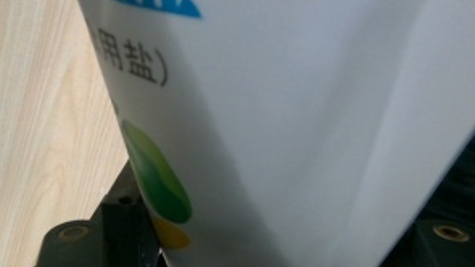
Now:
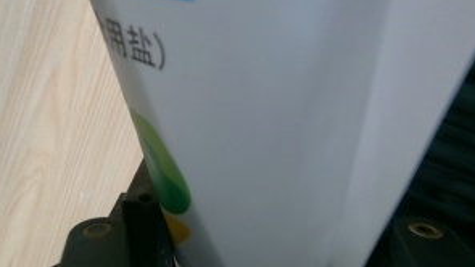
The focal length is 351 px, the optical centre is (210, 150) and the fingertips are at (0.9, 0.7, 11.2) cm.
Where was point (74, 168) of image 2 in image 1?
[94, 164]
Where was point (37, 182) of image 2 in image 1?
[58, 179]
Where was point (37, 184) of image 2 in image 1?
[58, 181]
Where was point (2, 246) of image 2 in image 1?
[27, 244]
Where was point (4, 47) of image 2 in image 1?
[18, 44]
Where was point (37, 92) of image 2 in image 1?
[54, 89]
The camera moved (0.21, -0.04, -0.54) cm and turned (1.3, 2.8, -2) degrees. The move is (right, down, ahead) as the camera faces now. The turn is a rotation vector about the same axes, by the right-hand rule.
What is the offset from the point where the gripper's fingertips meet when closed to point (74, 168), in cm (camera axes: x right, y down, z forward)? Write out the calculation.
Match in image 1: (94, 164)
Lens distortion: small
With the camera's turn undone = (94, 164) rotated by (-1.3, -2.8, 2) degrees = (74, 168)
Parallax in x = 74 − 74 = 0 px, too small to triangulate
Depth by eye ≈ 29.9 cm
Right of the camera = (x − centre x) × depth ÷ focal length = (74 − 210) × 29.9 ÷ 351 = -11.6 cm
Down from the camera = (y − centre y) × depth ÷ focal length = (168 − 150) × 29.9 ÷ 351 = 1.5 cm
From the fingertips = (right, down, depth) − fingertips = (-11.6, 1.5, 29.9) − (0.9, 0.7, 11.2) = (-12.5, 0.8, 18.7) cm
Between the fingers? no
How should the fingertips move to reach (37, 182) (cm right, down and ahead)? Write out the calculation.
Match in image 1: (58, 179)
Lens distortion: small
With the camera's turn undone = (58, 179) rotated by (-1.3, -2.8, 2) degrees = (36, 182)
Parallax in x = 36 − 37 = -1 px, too small to triangulate
Depth by eye ≈ 26.0 cm
Right of the camera = (x − centre x) × depth ÷ focal length = (37 − 210) × 26.0 ÷ 351 = -12.8 cm
Down from the camera = (y − centre y) × depth ÷ focal length = (182 − 150) × 26.0 ÷ 351 = 2.4 cm
From the fingertips = (right, down, depth) − fingertips = (-12.8, 2.4, 26.0) − (0.9, 0.7, 11.2) = (-13.7, 1.7, 14.8) cm
Between the fingers? no
